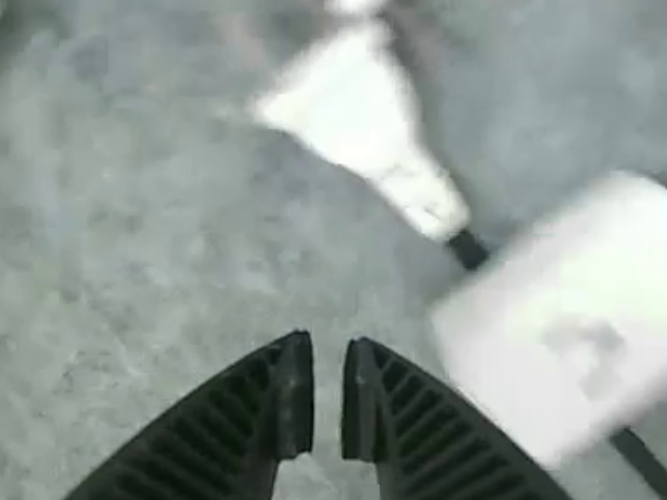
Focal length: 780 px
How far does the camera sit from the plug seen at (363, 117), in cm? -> About 13.1 centimetres from the camera.
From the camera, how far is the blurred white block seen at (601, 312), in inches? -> The depth is 5.3 inches.
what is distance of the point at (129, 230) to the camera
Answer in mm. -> I'd estimate 156 millimetres.
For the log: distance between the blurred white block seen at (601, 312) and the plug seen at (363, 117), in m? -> roughly 0.054 metres
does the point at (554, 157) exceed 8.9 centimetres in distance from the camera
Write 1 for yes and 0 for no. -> 1
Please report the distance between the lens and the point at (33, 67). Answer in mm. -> It's about 143 millimetres away.
